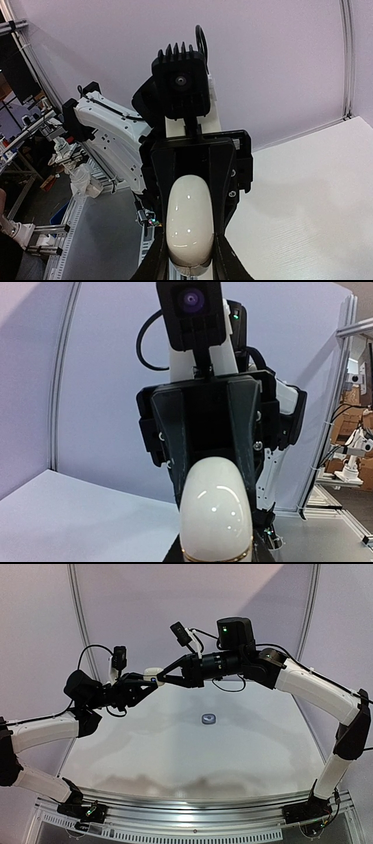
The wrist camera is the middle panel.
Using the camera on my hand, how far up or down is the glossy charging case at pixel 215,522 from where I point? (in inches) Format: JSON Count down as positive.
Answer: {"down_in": -1.3}
